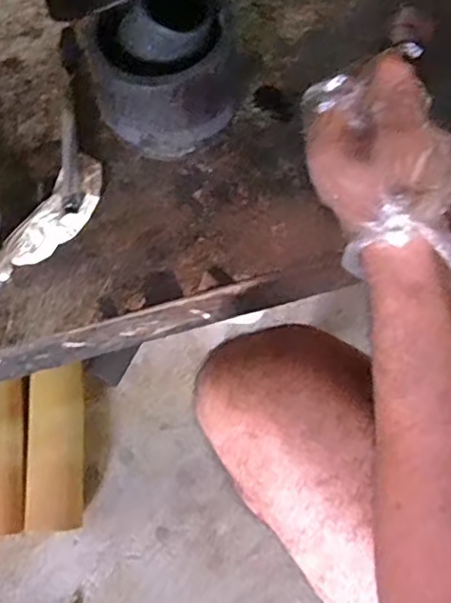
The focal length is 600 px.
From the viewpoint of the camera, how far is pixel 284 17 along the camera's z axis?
51.7cm

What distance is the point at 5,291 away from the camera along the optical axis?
1.424 ft

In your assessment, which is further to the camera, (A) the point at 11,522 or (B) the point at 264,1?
(A) the point at 11,522

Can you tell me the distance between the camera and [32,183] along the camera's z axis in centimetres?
46.4

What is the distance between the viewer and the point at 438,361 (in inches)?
13.37

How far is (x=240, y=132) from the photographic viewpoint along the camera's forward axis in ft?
1.567

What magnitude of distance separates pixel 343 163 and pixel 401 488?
0.174 meters

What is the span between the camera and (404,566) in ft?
1.117

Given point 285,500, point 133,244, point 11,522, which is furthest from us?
point 11,522

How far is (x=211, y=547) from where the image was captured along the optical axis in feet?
2.941

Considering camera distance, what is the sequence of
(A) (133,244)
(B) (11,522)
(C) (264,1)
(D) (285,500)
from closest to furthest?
(D) (285,500), (A) (133,244), (C) (264,1), (B) (11,522)

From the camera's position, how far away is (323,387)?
1.242 feet

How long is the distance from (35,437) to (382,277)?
0.654 meters

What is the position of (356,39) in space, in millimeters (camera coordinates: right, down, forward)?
(117, -236, 513)

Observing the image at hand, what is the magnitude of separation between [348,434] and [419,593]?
0.078 m

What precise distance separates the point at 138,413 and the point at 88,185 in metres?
0.544

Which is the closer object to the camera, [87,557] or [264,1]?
[264,1]

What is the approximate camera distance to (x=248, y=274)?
444 mm

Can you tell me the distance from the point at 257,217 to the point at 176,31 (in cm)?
15.0

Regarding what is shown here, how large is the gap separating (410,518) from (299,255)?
18.2cm

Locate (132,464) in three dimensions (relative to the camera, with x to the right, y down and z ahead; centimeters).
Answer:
(-13.8, 22.3, 92.3)

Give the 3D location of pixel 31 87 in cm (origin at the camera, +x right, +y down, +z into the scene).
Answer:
(-17.2, -19.0, 49.3)
